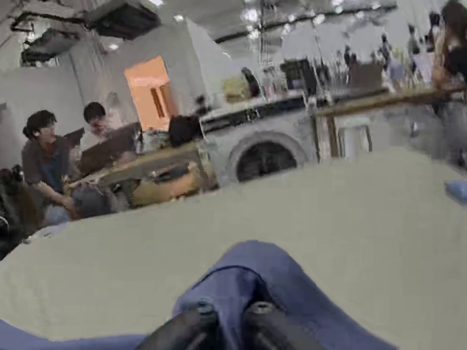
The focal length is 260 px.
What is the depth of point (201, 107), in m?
2.60
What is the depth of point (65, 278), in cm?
69.4
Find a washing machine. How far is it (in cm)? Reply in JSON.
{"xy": [257, 138], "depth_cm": 136.5}
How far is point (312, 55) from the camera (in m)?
7.02
